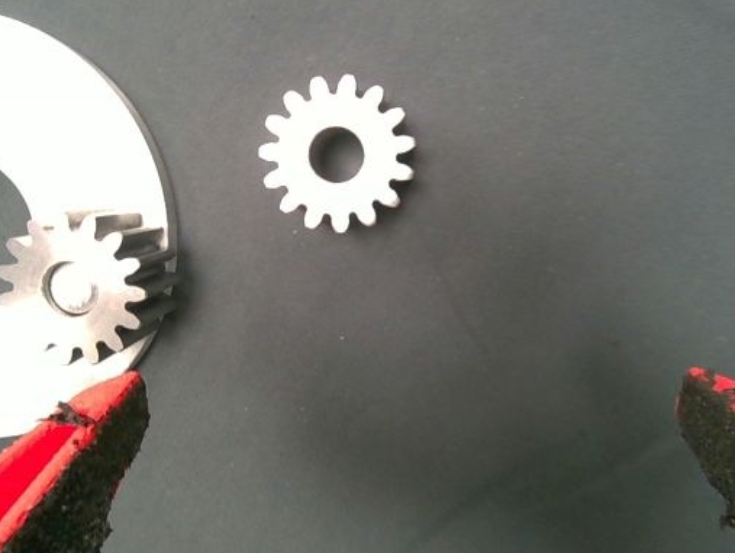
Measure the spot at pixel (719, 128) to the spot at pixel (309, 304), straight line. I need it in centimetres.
My estimate is 13.7 cm.
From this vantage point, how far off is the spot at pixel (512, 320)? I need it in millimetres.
Somewhere near 179 mm.
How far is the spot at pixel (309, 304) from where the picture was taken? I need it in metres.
0.182 m.
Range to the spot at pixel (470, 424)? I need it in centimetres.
Close to 18.6 cm.
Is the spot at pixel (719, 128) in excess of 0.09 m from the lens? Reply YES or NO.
YES
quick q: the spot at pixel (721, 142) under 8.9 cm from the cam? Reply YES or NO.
NO
